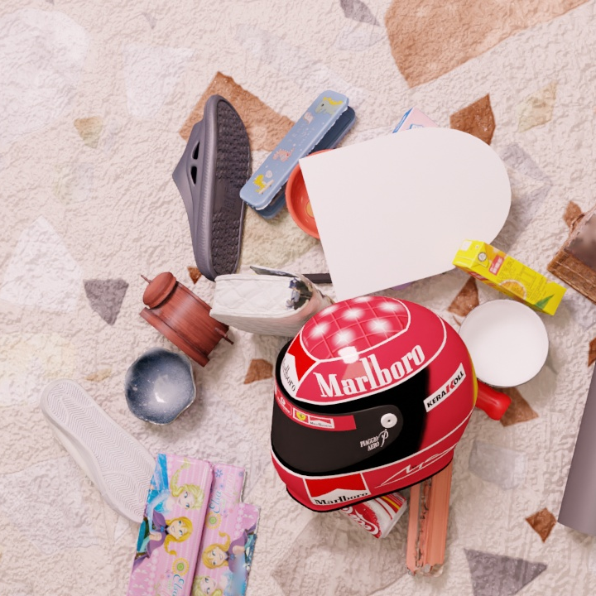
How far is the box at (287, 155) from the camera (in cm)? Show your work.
Opposite edges: (347, 97), (252, 208)
Real span across the view ≈ 20.9 cm
Span in pixels = √((347 − 252)² + (208 − 97)²) = 146 px
Focal length ≈ 760 px
Distance from the camera = focal length × real span ÷ span in pixels = 760 × 20.9 ÷ 146 = 108.8 cm
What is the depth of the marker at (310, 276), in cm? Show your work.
Opposite edges: (256, 273), (331, 279)
Real span across the view ≈ 10.7 cm
Span in pixels = √((331 − 256)² + (279 − 273)²) = 75 px
Distance from the camera = focal length × real span ÷ span in pixels = 760 × 10.7 ÷ 75 = 108.4 cm
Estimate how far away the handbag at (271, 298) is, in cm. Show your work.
Opposite edges: (215, 279), (332, 302)
Real span across the view ≈ 15.7 cm
Span in pixels = √((332 − 215)² + (302 − 279)²) = 119 px
Distance from the camera = focal length × real span ÷ span in pixels = 760 × 15.7 ÷ 119 = 100.3 cm
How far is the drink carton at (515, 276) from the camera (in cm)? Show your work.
Opposite edges: (459, 248), (560, 303)
Real span across the view ≈ 14.7 cm
Span in pixels = √((560 − 459)² + (303 − 248)²) = 115 px
Distance from the camera = focal length × real span ÷ span in pixels = 760 × 14.7 ÷ 115 = 97.1 cm
